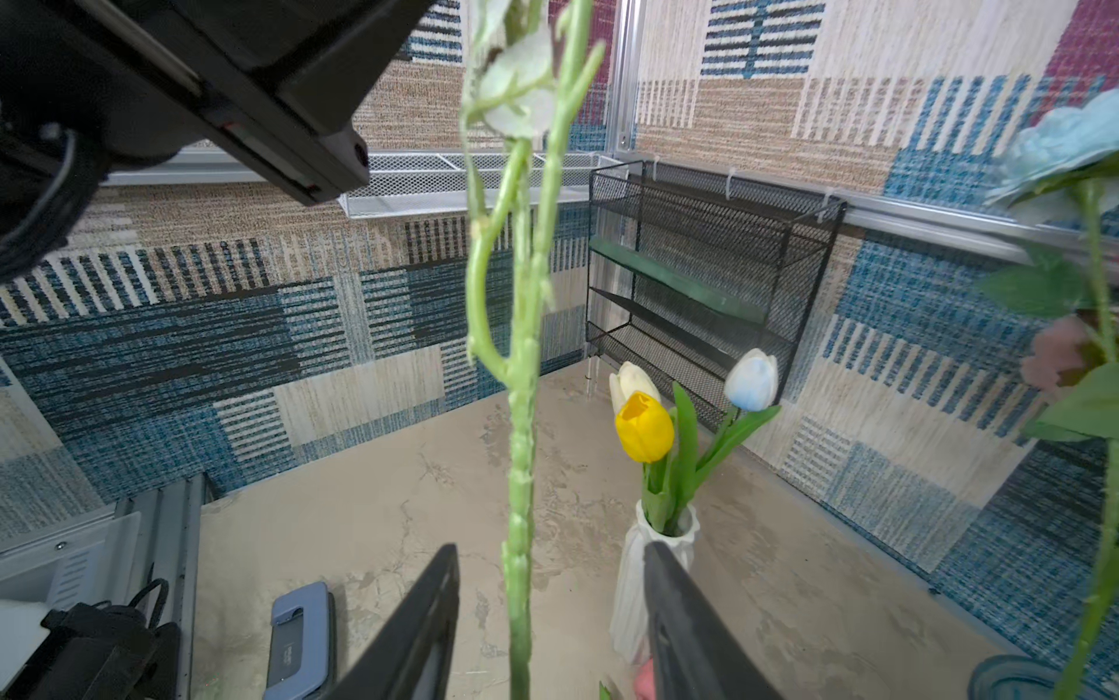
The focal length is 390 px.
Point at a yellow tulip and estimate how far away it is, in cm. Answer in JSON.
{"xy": [643, 421], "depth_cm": 22.5}
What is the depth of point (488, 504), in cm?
55.4
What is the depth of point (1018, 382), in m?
0.412
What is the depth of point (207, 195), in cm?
45.9
